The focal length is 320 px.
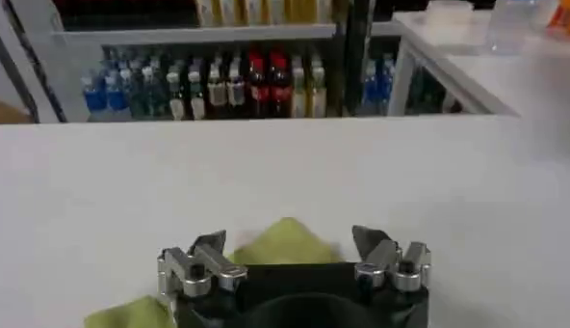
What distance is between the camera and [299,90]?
1110 mm

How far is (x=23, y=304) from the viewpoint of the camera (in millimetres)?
198

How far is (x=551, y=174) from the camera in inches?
11.63

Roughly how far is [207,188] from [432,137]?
0.804 feet

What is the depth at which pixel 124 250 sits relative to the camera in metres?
0.232

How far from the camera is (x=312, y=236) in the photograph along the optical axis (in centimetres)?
23.9

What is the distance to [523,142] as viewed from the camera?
0.341 meters

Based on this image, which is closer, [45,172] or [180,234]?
[180,234]

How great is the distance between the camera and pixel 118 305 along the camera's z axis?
196 millimetres

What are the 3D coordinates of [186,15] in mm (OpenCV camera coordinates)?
(-312, -466, 1008)

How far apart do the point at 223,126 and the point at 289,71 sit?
80.5 centimetres

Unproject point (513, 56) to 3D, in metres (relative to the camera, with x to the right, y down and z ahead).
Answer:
(0.410, -0.192, 0.569)

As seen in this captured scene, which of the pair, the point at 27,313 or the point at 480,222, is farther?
the point at 480,222

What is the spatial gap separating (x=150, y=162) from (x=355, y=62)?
80.4cm

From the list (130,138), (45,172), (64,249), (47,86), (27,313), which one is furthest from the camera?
(47,86)

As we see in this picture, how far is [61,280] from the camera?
0.696ft

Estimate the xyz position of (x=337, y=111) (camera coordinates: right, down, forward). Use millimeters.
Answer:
(183, -182, 1117)

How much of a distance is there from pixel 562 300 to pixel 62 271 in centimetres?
32.9

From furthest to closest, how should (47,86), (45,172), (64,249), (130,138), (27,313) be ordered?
(47,86), (130,138), (45,172), (64,249), (27,313)

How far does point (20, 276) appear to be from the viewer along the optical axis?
215mm

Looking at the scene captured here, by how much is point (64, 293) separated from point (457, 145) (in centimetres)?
36.8

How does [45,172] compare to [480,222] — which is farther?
[45,172]

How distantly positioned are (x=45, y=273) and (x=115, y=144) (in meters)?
0.164
